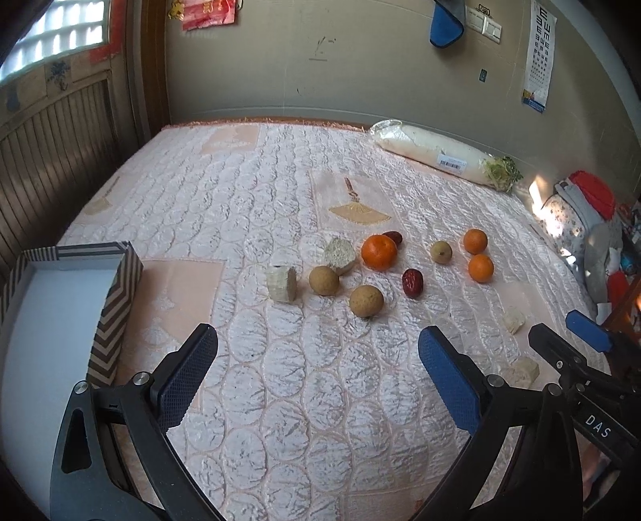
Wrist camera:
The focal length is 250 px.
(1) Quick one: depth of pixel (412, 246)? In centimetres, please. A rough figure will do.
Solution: 26
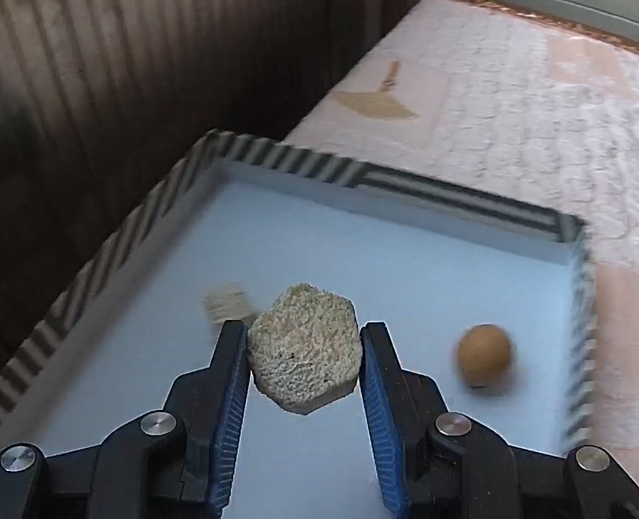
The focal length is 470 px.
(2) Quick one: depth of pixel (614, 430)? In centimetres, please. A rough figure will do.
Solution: 18
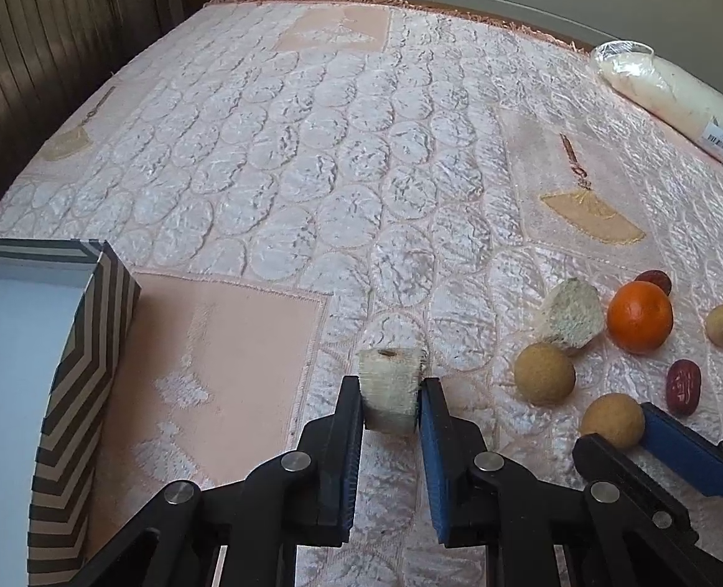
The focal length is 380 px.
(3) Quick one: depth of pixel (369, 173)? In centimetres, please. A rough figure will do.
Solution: 20
